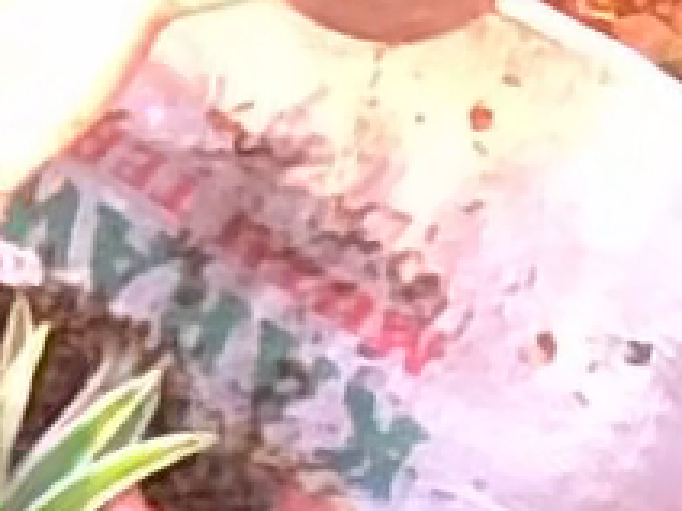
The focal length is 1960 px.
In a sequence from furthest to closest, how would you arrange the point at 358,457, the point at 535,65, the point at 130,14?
1. the point at 535,65
2. the point at 358,457
3. the point at 130,14

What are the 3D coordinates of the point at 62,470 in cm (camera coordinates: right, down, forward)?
(-7.9, 6.1, 55.4)

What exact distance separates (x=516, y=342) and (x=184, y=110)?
0.162 metres

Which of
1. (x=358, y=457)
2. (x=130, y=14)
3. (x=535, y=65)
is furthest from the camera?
(x=535, y=65)

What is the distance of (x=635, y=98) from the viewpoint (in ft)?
2.626

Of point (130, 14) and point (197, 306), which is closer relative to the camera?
point (130, 14)

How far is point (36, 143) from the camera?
52.7 centimetres

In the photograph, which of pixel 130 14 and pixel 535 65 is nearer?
pixel 130 14

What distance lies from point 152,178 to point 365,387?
12.1 cm

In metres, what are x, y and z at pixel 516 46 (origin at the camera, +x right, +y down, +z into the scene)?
(0.072, -0.086, 0.808)

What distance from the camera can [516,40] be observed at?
809 millimetres

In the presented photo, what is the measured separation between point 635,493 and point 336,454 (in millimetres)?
115

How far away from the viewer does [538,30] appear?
0.809 metres

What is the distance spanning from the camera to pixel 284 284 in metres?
0.749

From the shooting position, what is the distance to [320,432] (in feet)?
2.380

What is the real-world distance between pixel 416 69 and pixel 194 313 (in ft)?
0.483

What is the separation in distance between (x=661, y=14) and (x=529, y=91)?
67 millimetres

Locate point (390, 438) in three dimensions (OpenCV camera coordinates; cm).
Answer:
(1.8, 6.8, 72.8)

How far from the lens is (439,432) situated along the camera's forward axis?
0.731 m

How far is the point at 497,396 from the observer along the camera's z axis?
2.438 ft

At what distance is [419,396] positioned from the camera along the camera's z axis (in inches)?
29.01

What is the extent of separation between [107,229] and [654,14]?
0.812ft

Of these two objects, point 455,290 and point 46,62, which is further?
point 455,290
